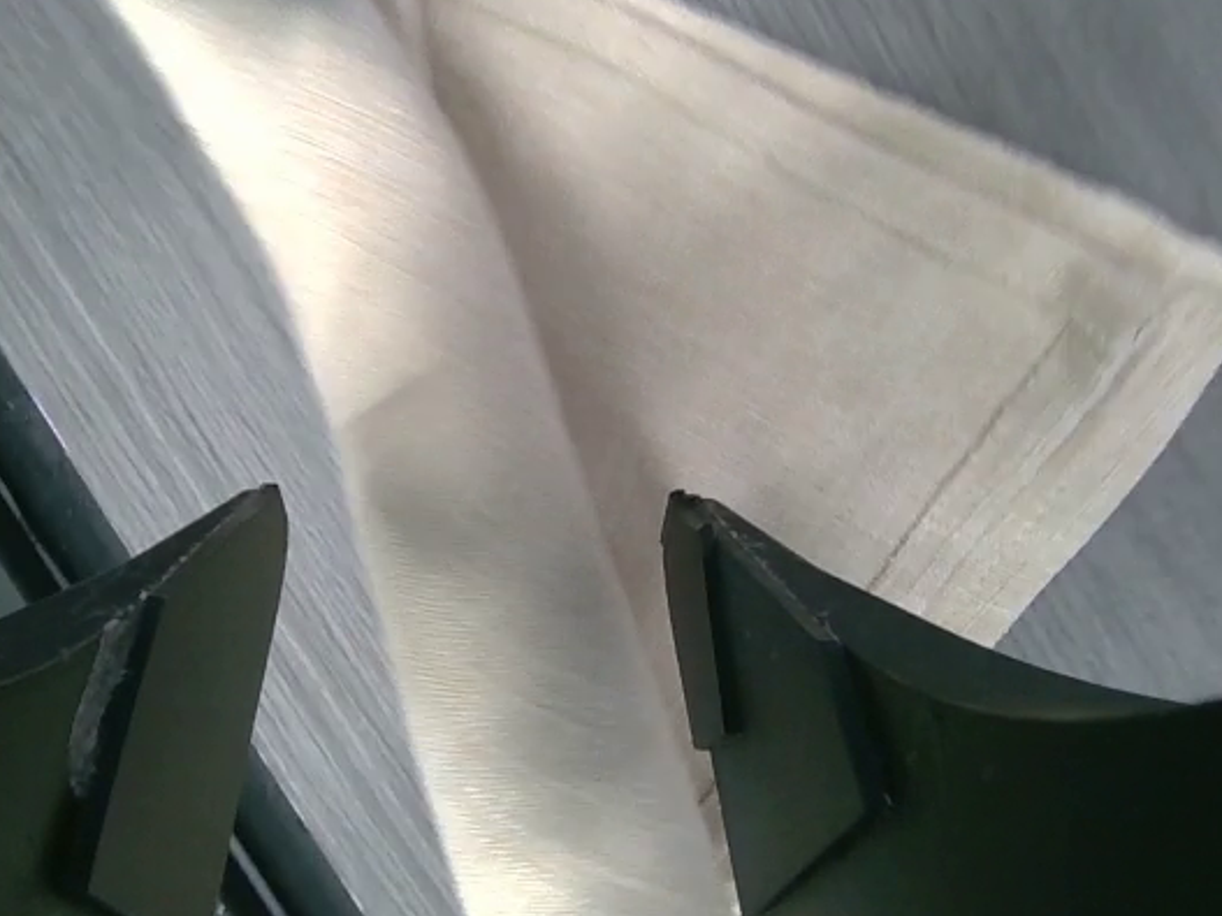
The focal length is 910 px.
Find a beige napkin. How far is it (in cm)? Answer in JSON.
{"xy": [611, 253], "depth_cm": 17.1}
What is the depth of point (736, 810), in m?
0.114
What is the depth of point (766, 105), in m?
0.155
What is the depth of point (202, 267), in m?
0.202
